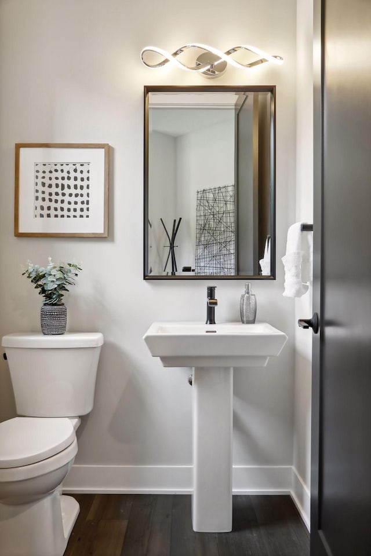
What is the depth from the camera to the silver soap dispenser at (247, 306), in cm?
193.0
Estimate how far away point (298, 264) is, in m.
1.647
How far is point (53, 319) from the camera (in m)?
1.891
